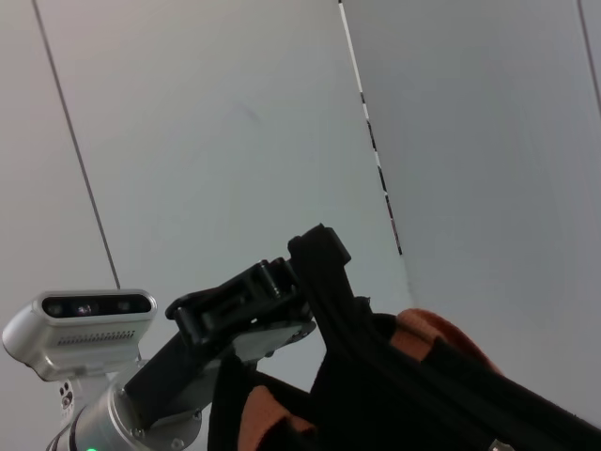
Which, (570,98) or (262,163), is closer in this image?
(570,98)

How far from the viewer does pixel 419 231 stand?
2.547ft

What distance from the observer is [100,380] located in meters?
0.342

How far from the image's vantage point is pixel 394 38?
710 mm

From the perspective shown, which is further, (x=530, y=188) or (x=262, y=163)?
(x=262, y=163)

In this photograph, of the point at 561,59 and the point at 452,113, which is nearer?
the point at 561,59

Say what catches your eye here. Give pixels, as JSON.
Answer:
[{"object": "bag", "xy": [395, 394]}]

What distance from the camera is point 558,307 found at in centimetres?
57.3

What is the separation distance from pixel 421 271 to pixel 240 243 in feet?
0.837

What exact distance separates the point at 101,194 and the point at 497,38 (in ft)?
1.627

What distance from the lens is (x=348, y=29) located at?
81.2 centimetres

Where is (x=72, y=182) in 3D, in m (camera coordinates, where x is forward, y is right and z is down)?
(0.714, -0.292, -0.055)

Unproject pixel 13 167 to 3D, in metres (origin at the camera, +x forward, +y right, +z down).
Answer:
(0.693, -0.354, -0.072)

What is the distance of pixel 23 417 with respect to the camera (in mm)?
683

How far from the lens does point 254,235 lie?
79.3cm

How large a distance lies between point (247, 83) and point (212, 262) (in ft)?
0.821

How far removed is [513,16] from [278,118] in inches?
14.02

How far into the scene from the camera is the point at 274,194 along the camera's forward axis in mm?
800
